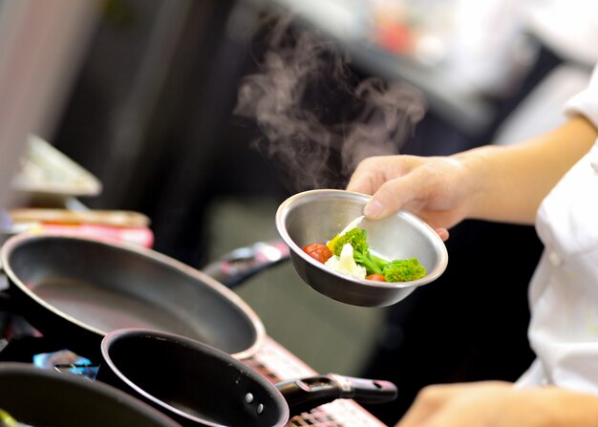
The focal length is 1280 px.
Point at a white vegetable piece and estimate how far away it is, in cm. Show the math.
Location: (346, 264)
Edge pixels: (332, 255), (365, 275)
Size in the image = sqrt((365 - 332)^2 + (275 - 255)^2) = 39 px
Physical size ≈ 3.4 cm
Distance = focal length * physical size / size in the image = 1280 * 3.4 / 39 = 111.6 cm
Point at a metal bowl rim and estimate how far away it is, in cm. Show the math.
Location: (364, 283)
Edge pixels: (276, 216), (446, 266)
Size in the image = sqrt((446 - 276)^2 + (266 - 216)^2) = 177 px
Physical size ≈ 15.9 cm
Distance = focal length * physical size / size in the image = 1280 * 15.9 / 177 = 115.0 cm
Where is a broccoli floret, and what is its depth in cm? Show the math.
Location: (357, 248)
Edge pixels: (336, 236), (381, 270)
Size in the image = sqrt((381 - 336)^2 + (270 - 236)^2) = 56 px
Physical size ≈ 5.1 cm
Distance = focal length * physical size / size in the image = 1280 * 5.1 / 56 = 116.6 cm
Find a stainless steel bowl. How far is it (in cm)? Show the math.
Location: (381, 240)
Edge pixels: (276, 221), (442, 270)
Size in the image = sqrt((442 - 276)^2 + (270 - 221)^2) = 173 px
Physical size ≈ 16.0 cm
Distance = focal length * physical size / size in the image = 1280 * 16.0 / 173 = 118.4 cm
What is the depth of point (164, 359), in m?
1.199
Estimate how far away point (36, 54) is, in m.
0.818
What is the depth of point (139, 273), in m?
1.468
